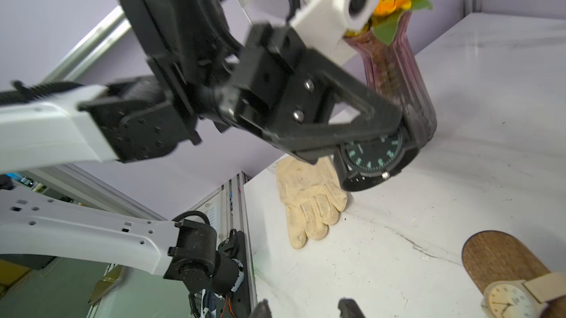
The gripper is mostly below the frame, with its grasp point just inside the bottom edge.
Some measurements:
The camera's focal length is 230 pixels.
[INFO] fingertip-to-black watch @ x=373, y=156 distance: 10.0 centimetres.
[INFO] the sunflower @ x=391, y=3 forward distance from tips along the gripper's axis: 23.3 centimetres.
[INFO] gripper centering move for the sunflower @ x=391, y=3: Right by 9.1 centimetres and up by 14.0 centimetres.
[INFO] the cream glove @ x=309, y=200 sideways correction: Right by 1.0 centimetres.
[INFO] the beige watch @ x=512, y=306 side-to-side offset from the jaws: Right by 15.8 centimetres.
[INFO] jaw tips to the cream glove @ x=309, y=200 forward along the gripper's axis: 33.3 centimetres.
